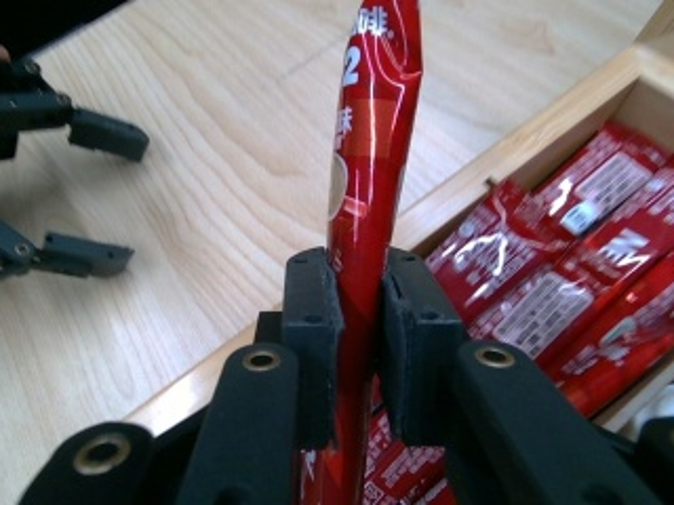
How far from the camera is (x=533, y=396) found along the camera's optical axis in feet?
0.204

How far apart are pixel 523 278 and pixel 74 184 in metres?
0.251

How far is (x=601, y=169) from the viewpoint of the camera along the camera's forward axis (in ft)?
0.546

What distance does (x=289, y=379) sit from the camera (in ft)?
0.208

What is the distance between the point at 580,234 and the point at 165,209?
0.199 metres

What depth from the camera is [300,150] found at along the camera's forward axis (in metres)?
0.256

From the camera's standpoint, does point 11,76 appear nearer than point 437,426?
No

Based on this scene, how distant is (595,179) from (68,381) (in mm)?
239

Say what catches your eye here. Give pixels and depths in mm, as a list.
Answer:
- red sachets (595, 261): 150 mm

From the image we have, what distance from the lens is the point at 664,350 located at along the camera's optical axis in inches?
4.76

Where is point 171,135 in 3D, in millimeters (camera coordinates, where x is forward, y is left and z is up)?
(272, 100, 71)

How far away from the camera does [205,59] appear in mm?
299

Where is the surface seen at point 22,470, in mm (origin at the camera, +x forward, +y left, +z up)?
(194, 139, -97)

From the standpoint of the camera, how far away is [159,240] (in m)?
0.239

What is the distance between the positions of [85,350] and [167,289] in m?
0.048

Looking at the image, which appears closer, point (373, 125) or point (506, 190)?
point (373, 125)

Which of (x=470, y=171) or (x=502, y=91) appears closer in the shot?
(x=470, y=171)

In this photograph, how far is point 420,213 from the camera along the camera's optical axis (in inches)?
5.70
